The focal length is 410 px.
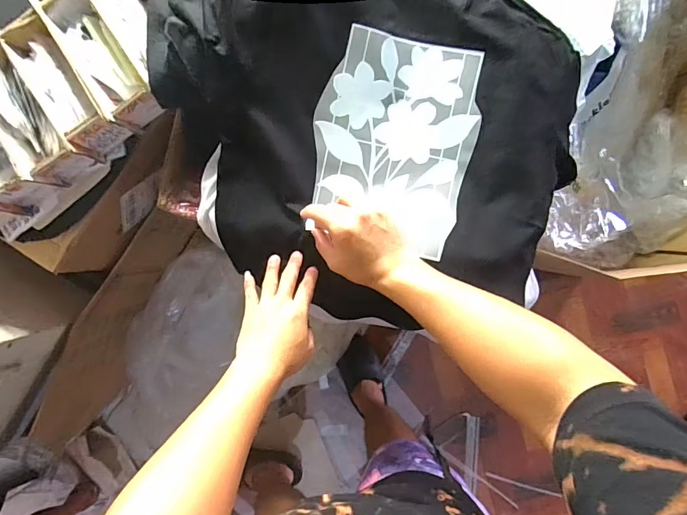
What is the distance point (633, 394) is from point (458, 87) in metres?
0.412

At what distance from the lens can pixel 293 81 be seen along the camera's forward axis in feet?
1.709

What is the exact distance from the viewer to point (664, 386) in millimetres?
1232

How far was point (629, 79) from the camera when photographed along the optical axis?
781 millimetres

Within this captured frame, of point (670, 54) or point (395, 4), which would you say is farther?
point (670, 54)

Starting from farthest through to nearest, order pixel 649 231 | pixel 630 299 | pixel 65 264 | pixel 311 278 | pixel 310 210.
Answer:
pixel 630 299 → pixel 649 231 → pixel 65 264 → pixel 311 278 → pixel 310 210

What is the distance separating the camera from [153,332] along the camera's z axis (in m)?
0.855

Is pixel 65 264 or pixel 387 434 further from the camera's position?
pixel 387 434

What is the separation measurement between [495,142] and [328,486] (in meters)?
1.053

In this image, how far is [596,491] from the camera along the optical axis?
0.236m

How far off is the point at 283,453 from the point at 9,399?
698 mm

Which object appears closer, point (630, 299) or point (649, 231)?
point (649, 231)

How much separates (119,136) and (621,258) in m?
0.912

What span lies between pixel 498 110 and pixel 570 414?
39.2 centimetres

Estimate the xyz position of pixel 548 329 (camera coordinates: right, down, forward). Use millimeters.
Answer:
(168, 58, 334)

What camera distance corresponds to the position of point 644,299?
48.33 inches

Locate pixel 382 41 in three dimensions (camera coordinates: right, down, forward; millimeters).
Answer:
(51, -282, 532)

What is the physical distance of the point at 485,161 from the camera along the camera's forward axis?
0.541m

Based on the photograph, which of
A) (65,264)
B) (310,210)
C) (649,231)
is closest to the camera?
(310,210)

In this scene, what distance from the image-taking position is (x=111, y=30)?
1.657 feet

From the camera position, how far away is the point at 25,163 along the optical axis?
0.515 metres

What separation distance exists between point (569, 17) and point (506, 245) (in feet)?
1.236

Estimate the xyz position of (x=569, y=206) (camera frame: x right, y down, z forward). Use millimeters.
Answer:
(425, -97, 772)
